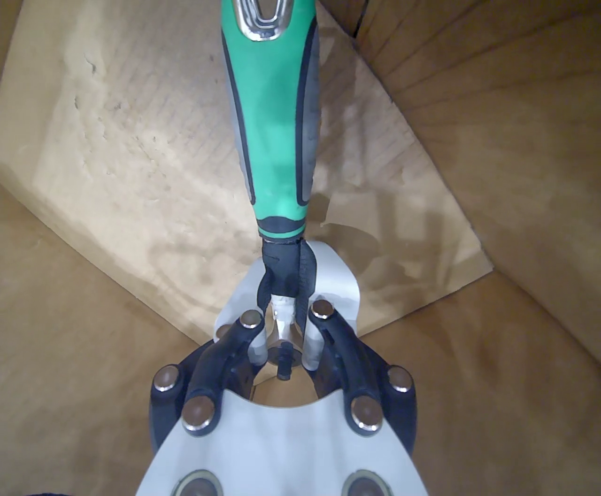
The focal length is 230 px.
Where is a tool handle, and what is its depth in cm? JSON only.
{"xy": [272, 57], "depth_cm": 5.4}
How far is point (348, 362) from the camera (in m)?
0.070
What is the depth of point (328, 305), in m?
0.085
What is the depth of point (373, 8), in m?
0.063
